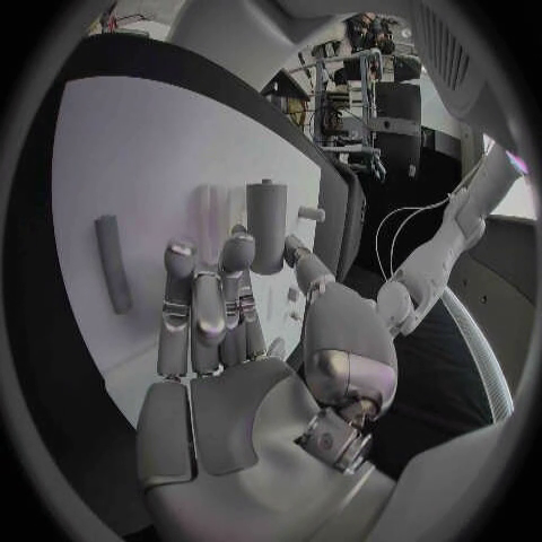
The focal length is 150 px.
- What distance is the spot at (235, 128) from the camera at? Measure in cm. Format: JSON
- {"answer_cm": 11.9}
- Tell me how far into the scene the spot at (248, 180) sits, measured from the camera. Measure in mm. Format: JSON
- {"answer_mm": 147}
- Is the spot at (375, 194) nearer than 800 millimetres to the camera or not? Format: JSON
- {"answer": false}
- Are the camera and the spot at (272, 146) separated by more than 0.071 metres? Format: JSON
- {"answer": true}
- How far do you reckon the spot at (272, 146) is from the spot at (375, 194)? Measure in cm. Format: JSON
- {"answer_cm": 245.3}
